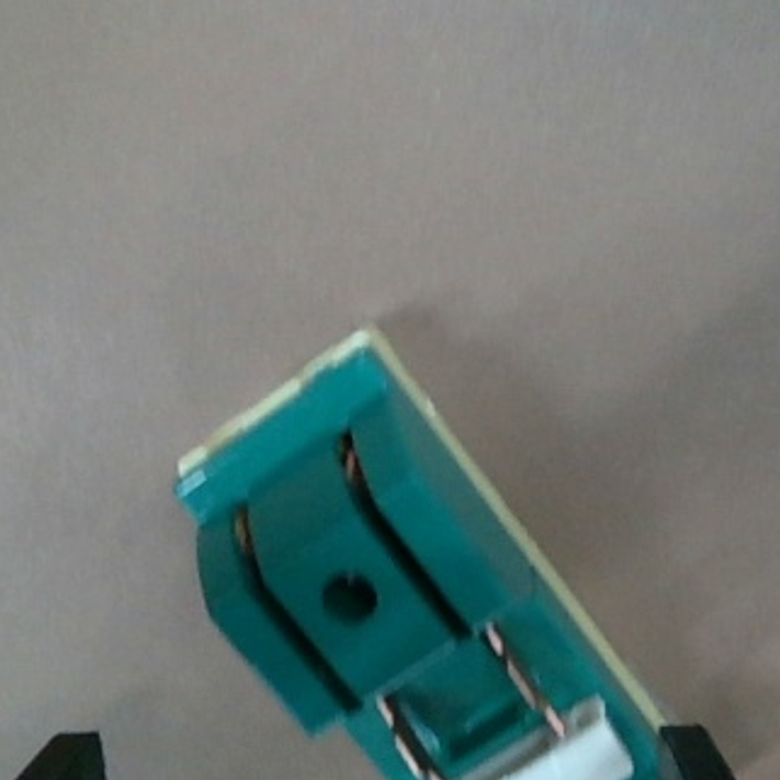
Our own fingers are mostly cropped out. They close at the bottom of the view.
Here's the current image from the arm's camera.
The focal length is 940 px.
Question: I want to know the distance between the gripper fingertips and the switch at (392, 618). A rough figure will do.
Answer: 3 centimeters

